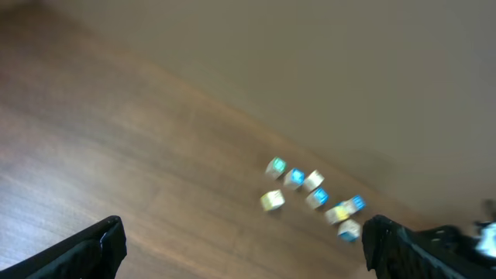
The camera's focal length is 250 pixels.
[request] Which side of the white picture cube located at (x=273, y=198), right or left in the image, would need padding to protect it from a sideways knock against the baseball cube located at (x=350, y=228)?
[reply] right
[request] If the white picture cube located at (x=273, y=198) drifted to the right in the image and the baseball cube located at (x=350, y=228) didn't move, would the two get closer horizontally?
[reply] yes
